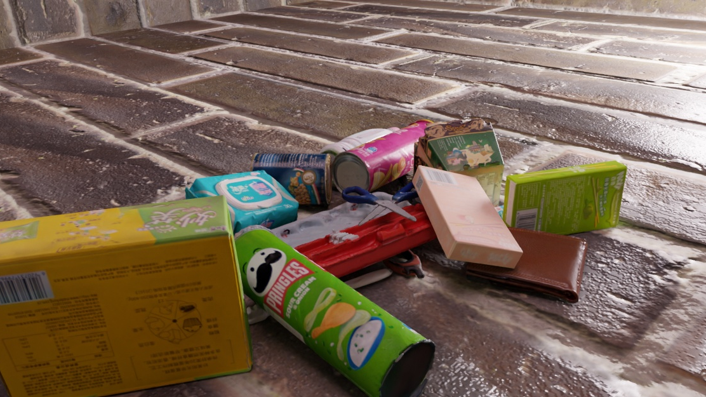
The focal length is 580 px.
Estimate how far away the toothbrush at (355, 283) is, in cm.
64.1
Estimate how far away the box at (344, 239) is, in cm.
71.2
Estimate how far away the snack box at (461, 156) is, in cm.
82.2
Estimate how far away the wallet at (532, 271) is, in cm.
66.9
